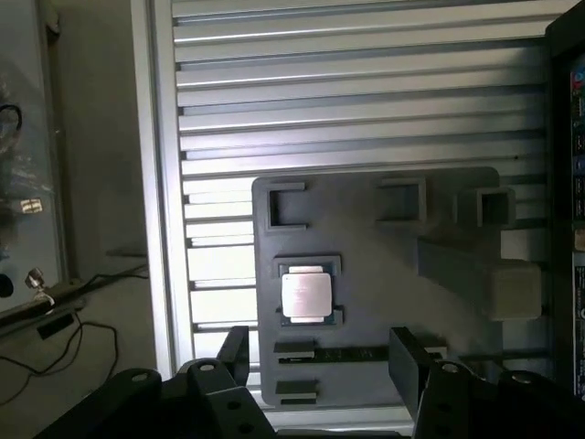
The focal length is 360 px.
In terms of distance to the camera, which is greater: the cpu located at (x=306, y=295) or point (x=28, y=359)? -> It's point (x=28, y=359).
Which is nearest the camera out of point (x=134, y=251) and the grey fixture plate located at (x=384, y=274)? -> The grey fixture plate located at (x=384, y=274) is closer.
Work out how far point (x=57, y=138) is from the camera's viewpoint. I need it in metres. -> Maybe 1.069 metres.
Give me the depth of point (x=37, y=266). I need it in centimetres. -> Looks like 103.2 centimetres.
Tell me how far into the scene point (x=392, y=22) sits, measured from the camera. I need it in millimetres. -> I'd say 309 millimetres.
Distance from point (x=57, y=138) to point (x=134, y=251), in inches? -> The distance is about 16.1 inches.
